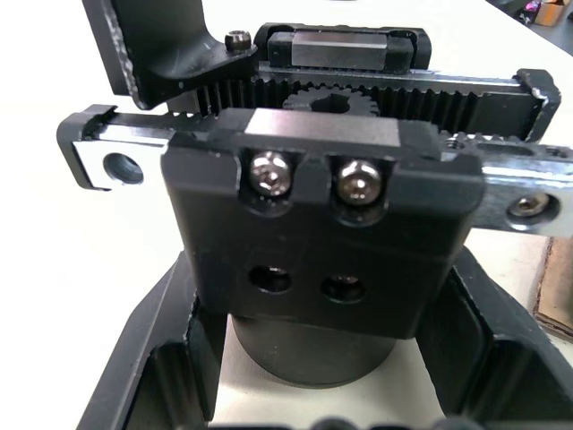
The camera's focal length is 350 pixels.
**Question:** What is the depth separation between point (321, 106) and point (45, 379), the farther of the two (meters)?
**Answer:** 0.022 m

**Question:** What is the depth separation between point (310, 73) and point (492, 33), the farther of the two (meters)?
**Answer:** 0.216 m

**Question:** What is the depth separation between point (420, 339) and point (70, 254), the farther of the two (meters)?
**Answer:** 0.036 m

**Question:** How far is point (492, 33) from point (280, 87) (meters)?
**Answer:** 0.302 m

